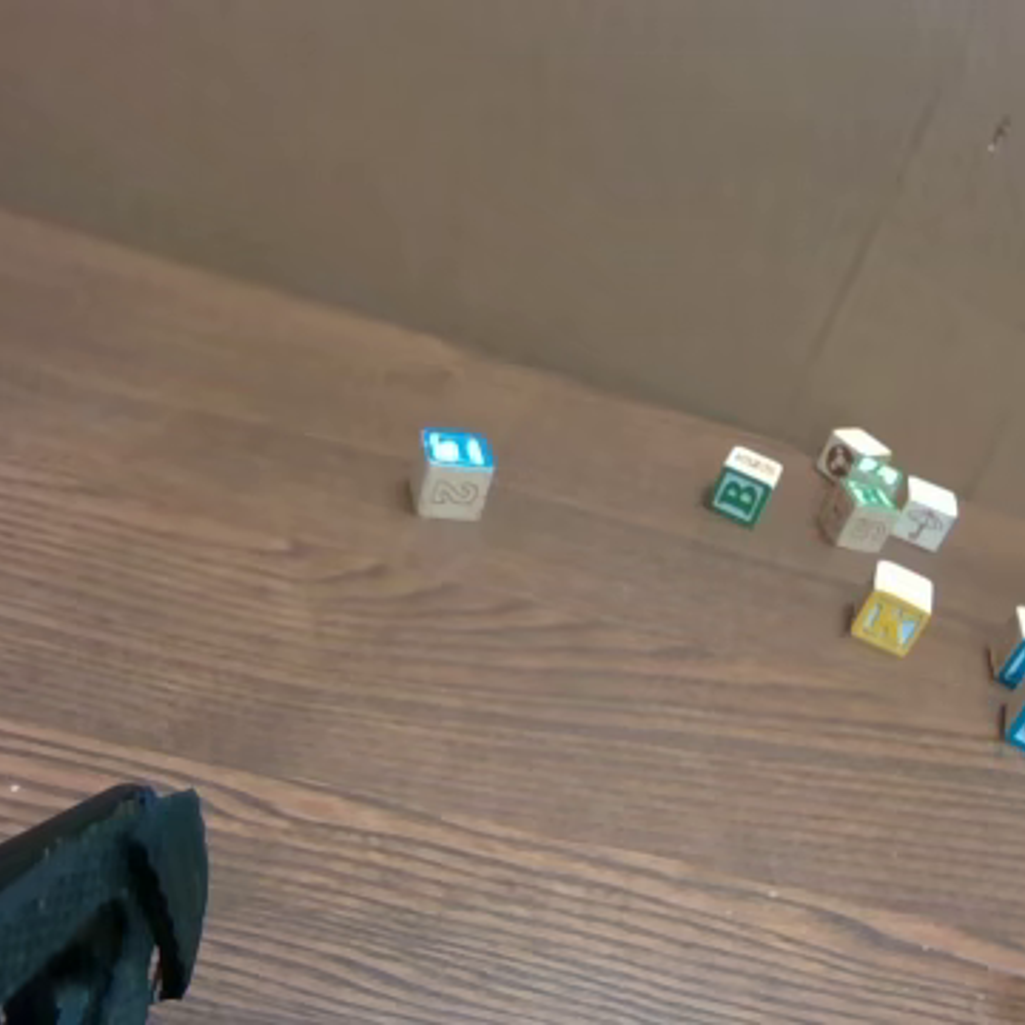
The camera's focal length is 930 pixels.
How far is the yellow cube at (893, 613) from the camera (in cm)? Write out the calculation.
Real size ≈ 4.1 cm
Endpoints: (879, 648), (910, 572)
Size in pixels = √((910 - 879)² + (648 - 572)²) = 82 px
Distance = focal length × real size / size in pixels = 930 × 4.1 / 82 = 46.5 cm
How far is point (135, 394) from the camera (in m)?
0.44
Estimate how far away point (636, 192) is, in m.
0.57
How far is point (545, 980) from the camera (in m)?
0.26
